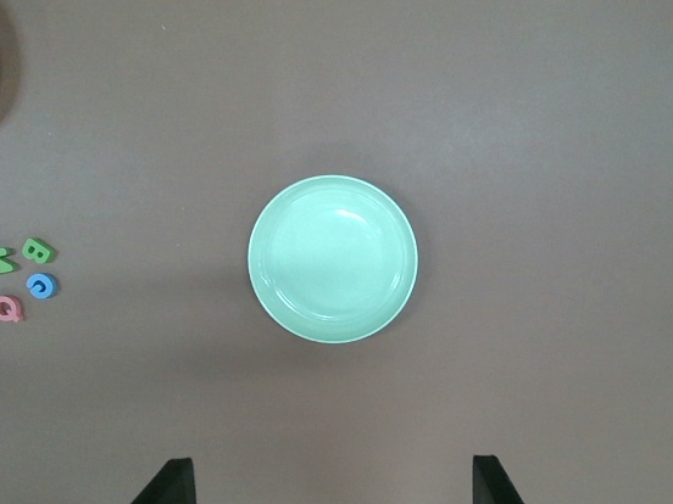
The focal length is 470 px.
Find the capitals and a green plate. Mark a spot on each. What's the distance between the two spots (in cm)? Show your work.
Capitals: at (39, 251), depth ≈ 57.4 cm
Green plate: at (333, 258), depth ≈ 57.1 cm
Difference in the image plane ≈ 36.2 cm
Depth difference = 57.4 - 57.1 = 0.3 cm
Total distance = √(difference in the image plane² + depth difference²) = √(36.2² + 0.3²) = 36.2 cm
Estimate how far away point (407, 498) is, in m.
0.64
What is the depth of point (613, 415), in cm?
60.6
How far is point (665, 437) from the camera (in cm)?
61.1
